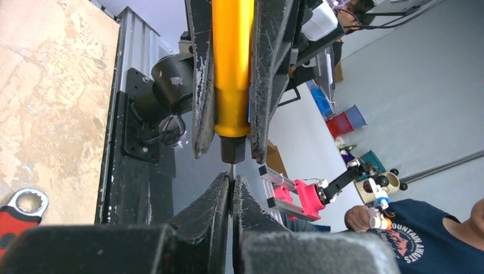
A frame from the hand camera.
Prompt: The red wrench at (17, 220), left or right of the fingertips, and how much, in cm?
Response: 20.3 cm left.

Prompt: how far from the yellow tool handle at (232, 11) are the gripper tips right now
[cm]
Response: Approx. 9.1 cm.

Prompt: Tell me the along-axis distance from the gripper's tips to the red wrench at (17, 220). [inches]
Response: Approx. 0.5 in.

